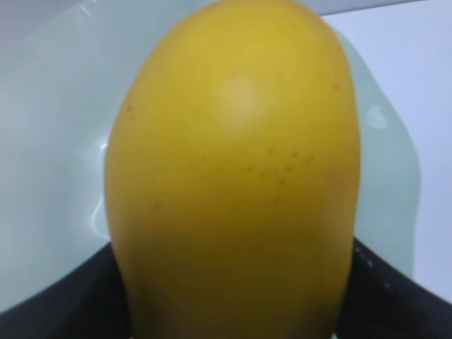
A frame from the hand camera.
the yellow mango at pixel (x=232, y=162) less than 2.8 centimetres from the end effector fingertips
No.
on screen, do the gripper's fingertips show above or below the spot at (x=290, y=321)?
Above.
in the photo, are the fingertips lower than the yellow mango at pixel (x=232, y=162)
Yes.
